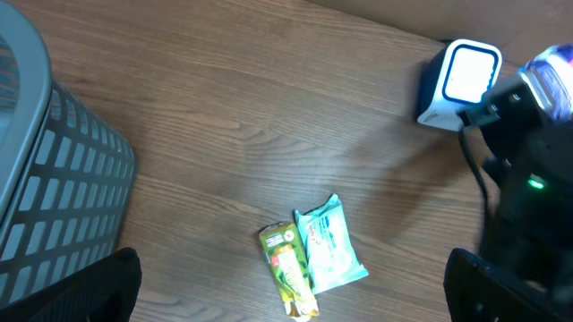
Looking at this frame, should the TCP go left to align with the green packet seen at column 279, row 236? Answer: yes
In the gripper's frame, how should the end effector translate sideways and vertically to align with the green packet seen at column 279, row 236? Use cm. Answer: To center the green packet seen at column 279, row 236 on the tool axis, the gripper moves 1.2 centimeters to the left and 20.6 centimeters down.
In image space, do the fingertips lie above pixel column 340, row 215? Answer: No.
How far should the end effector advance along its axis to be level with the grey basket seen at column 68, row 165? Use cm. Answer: In the gripper's forward direction, the gap from the tips to the grey basket seen at column 68, row 165 measures 15.5 centimeters.
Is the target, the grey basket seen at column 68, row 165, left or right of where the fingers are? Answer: Compared with the jaws, the grey basket seen at column 68, row 165 is off to the left.
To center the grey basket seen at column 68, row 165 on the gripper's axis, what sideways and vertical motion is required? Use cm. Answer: In the gripper's frame, pointing the fingers straight at the grey basket seen at column 68, row 165 calls for a shift of 19.3 centimeters to the left and 4.2 centimeters down.
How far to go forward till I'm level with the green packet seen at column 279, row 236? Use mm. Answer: In the gripper's forward direction, the gap from the tips to the green packet seen at column 279, row 236 measures 255 millimeters.
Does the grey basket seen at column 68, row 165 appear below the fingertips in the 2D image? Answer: No.
